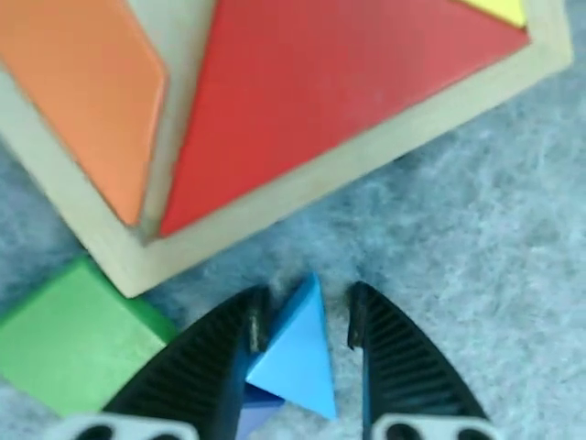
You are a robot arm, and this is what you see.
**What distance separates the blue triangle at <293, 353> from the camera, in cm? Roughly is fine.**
11 centimeters

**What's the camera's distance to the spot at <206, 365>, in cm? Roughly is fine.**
9 centimeters

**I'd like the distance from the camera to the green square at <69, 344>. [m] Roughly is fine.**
0.10 meters

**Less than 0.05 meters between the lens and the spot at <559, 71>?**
no

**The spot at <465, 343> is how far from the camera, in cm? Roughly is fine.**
12 centimeters

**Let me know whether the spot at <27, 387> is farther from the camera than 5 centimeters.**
yes

